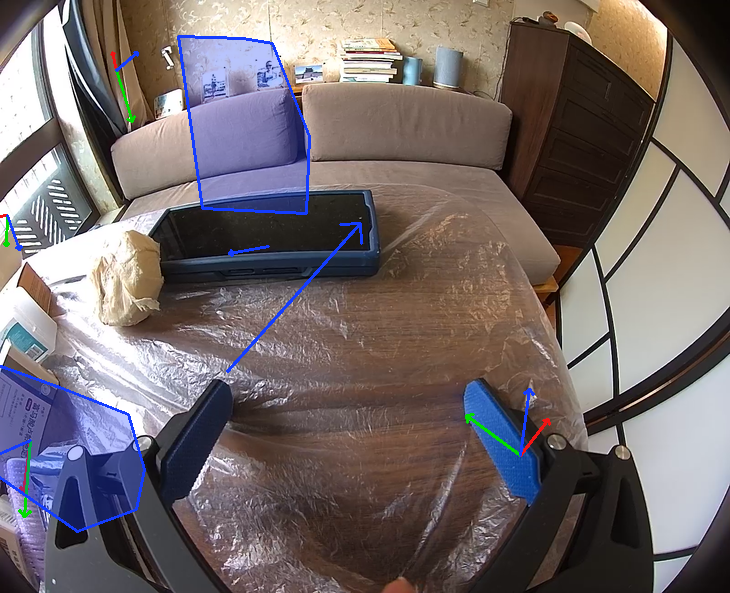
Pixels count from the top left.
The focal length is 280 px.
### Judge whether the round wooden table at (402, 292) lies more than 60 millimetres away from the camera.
yep

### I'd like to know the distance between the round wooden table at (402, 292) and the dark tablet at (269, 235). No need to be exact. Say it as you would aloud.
seventy-seven millimetres

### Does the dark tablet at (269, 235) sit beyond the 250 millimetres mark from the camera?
nope

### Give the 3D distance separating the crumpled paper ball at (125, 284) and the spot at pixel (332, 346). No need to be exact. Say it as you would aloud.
one hundred fifteen millimetres

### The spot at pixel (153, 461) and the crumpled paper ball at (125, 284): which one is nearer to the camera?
the spot at pixel (153, 461)

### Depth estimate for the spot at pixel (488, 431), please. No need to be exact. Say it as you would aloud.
eighty-four millimetres

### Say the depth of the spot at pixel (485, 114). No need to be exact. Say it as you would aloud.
nine hundred nine millimetres

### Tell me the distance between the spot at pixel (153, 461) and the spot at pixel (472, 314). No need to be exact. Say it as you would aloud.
one hundred forty-three millimetres

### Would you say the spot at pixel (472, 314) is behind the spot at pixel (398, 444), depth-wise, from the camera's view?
yep

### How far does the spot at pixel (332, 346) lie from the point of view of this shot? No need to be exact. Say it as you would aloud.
one hundred twenty-one millimetres

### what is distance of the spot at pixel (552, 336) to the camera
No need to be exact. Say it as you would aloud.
one hundred twenty-two millimetres

